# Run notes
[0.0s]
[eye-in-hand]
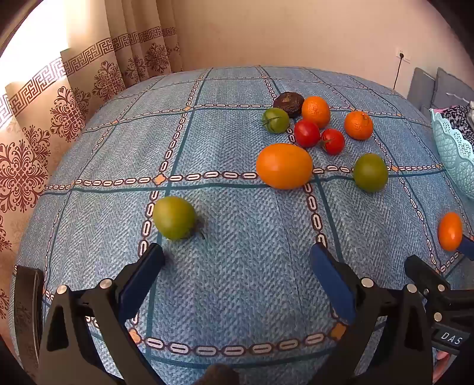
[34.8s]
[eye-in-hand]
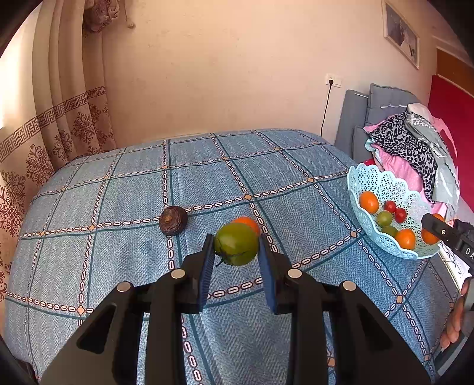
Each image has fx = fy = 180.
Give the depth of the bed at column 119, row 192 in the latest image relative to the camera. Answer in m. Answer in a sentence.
The bed at column 119, row 192 in the latest image appears at a camera distance of 0.274 m.
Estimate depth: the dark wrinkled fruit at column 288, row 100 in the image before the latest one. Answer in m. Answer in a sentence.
The camera is separated from the dark wrinkled fruit at column 288, row 100 in the image before the latest one by 0.197 m.
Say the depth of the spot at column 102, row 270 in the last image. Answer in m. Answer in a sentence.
From where the picture was taken, the spot at column 102, row 270 in the last image is about 0.168 m away.
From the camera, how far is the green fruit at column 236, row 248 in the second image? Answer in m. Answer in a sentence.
The depth at the green fruit at column 236, row 248 in the second image is 0.109 m.
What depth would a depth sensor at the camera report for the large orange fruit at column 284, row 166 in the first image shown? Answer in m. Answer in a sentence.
The camera is separated from the large orange fruit at column 284, row 166 in the first image shown by 0.124 m.
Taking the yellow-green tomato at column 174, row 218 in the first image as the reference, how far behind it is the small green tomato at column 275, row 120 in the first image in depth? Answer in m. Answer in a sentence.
The distance from the camera to the small green tomato at column 275, row 120 in the first image exceeds that to the yellow-green tomato at column 174, row 218 in the first image by 0.070 m.
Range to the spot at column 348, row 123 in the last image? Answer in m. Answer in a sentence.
The camera's distance to the spot at column 348, row 123 in the last image comes out to 1.223 m.
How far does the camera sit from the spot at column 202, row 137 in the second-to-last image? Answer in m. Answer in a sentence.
The depth at the spot at column 202, row 137 in the second-to-last image is 0.185 m.
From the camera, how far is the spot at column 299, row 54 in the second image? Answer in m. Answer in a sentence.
The distance from the camera to the spot at column 299, row 54 in the second image is 0.896 m.
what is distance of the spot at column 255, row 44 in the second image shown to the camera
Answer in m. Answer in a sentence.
The z-distance from the camera to the spot at column 255, row 44 in the second image shown is 0.813 m.
